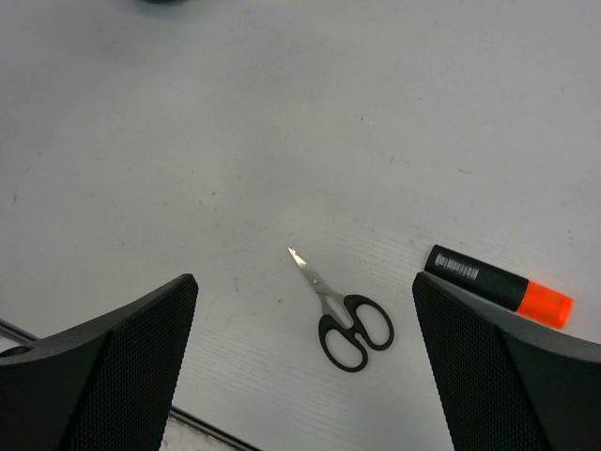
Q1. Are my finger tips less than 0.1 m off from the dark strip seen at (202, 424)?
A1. no

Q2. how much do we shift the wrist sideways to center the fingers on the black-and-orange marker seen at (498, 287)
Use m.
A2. 0.145 right

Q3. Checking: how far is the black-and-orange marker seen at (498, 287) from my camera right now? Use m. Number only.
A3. 0.278

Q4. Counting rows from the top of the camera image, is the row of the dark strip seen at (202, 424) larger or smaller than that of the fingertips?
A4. larger

